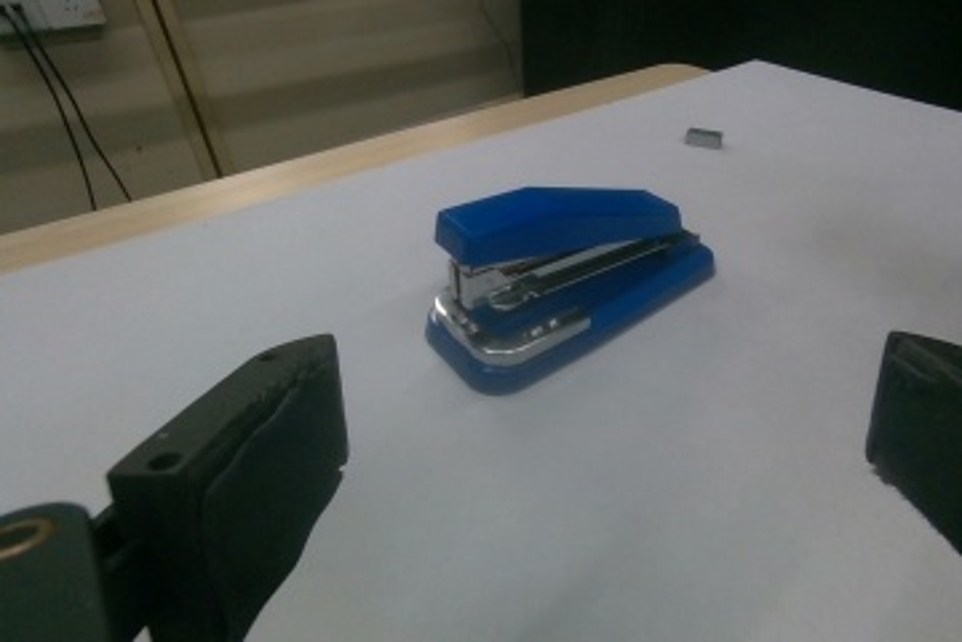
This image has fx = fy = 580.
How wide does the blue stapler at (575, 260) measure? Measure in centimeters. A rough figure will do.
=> Something like 7 centimeters.
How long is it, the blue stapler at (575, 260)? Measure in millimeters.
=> I'd guess 115 millimeters.
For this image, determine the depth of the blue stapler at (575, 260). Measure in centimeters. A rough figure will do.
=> It's 24 centimeters away.
